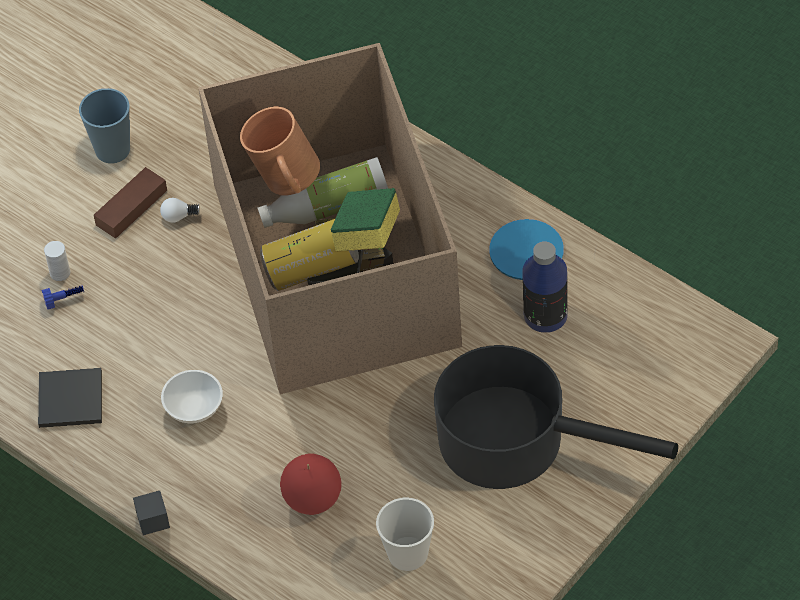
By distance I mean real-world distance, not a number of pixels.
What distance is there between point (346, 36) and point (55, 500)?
1.08 m

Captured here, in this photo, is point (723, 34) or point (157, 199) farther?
point (723, 34)

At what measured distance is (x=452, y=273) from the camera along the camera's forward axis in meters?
3.98

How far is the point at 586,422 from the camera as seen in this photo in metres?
3.92

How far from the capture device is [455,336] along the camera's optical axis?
4097 millimetres

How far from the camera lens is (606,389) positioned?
160.17 inches

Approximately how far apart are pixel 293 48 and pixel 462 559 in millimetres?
1723

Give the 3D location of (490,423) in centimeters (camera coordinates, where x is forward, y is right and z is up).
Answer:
(404.0, 12.2, -16.7)

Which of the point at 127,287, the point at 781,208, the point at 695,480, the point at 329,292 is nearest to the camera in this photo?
the point at 329,292

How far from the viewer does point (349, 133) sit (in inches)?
168.96

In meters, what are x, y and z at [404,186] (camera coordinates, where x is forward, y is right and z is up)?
(4.246, 0.006, 0.161)

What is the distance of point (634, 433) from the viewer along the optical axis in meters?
3.89

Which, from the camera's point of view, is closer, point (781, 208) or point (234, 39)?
point (234, 39)

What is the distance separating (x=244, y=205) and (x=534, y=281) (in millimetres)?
481

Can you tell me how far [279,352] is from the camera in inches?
157.99

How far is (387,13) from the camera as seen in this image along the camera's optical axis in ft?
17.93

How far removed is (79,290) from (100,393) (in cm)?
17.4
